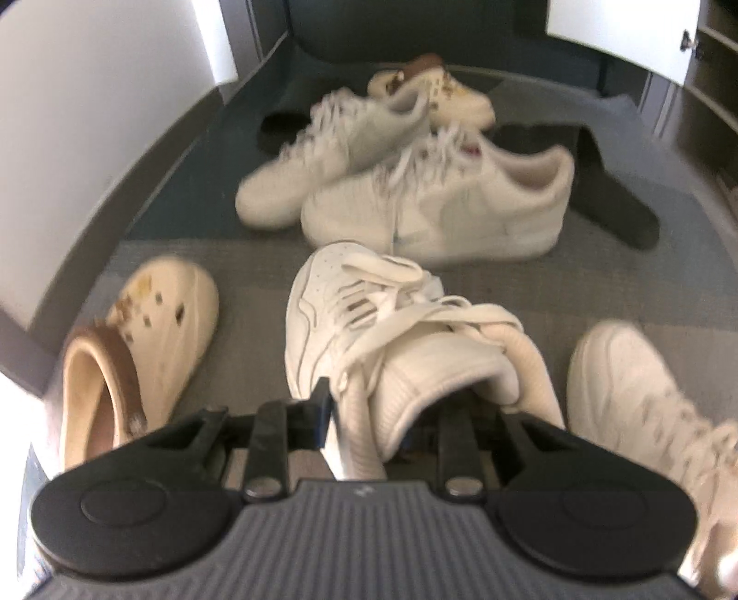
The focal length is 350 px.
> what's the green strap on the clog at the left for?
the strap is brown, not green; it's a heel strap
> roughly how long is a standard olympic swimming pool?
50 metres
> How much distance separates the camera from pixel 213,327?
29.5cm
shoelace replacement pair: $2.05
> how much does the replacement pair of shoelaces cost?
$2.05
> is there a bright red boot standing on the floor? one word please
no
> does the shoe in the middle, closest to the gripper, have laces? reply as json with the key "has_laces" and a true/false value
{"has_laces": true}
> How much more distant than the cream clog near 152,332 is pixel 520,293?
7.3cm
